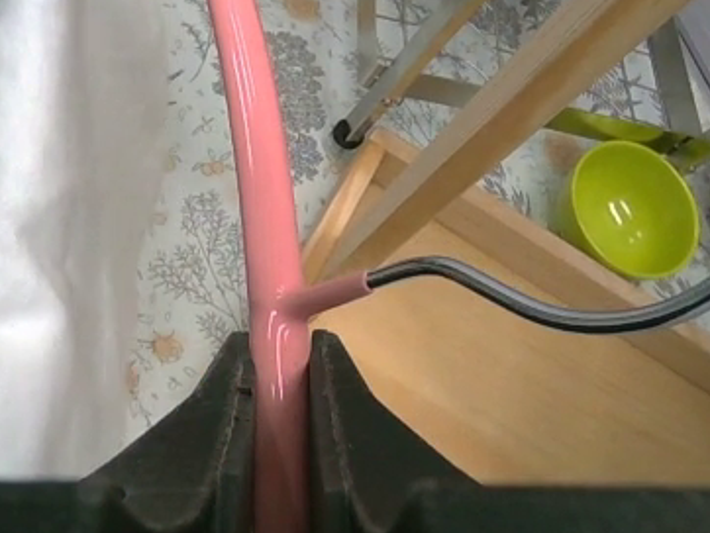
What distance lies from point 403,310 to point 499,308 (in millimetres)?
78

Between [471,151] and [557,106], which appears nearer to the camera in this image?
[557,106]

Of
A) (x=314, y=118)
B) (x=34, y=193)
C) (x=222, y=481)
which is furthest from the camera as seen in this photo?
(x=314, y=118)

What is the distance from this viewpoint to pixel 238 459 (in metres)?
0.086

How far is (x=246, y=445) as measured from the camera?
92 millimetres

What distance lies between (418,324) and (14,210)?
1.285ft

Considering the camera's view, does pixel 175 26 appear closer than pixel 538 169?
Yes

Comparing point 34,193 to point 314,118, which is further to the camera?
point 314,118

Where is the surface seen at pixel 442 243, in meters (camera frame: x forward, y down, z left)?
(0.589, -0.017, -0.065)

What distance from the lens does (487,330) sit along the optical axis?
580 millimetres

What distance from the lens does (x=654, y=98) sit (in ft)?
2.350

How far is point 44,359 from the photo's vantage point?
7.91 inches

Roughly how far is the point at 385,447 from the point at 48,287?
0.485 ft

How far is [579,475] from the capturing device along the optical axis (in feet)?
1.870

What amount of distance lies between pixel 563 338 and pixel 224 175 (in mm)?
284

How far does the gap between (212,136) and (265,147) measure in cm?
43.9

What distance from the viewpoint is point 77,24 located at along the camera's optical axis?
0.237 meters

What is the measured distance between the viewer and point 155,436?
0.091 m

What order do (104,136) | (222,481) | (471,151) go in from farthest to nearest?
(471,151), (104,136), (222,481)

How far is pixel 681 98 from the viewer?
63.9cm

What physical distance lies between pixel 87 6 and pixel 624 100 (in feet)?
1.851

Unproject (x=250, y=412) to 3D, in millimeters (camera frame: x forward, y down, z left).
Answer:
(104, 20, 14)

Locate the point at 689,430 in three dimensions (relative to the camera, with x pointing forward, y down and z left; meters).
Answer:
(0.614, 0.126, -0.256)
